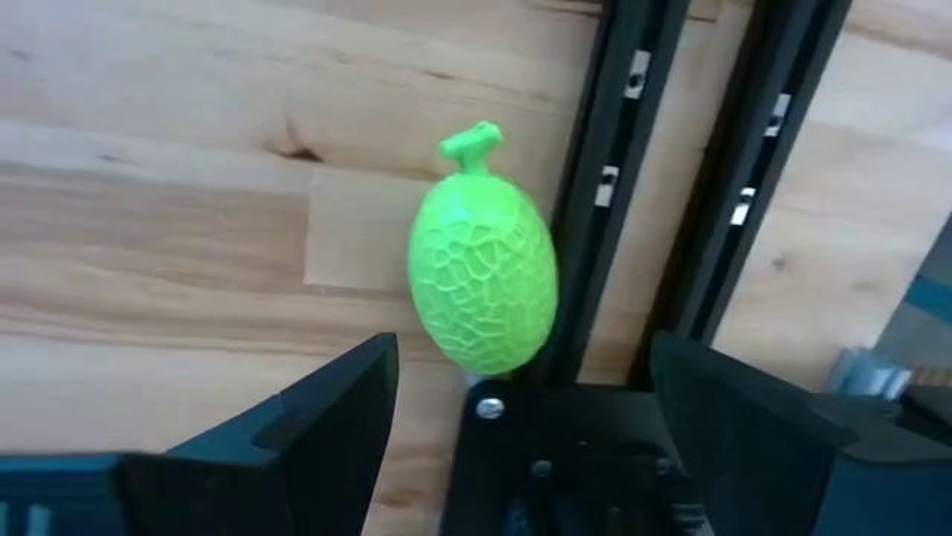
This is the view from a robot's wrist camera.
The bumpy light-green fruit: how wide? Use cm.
approx. 4.6 centimeters
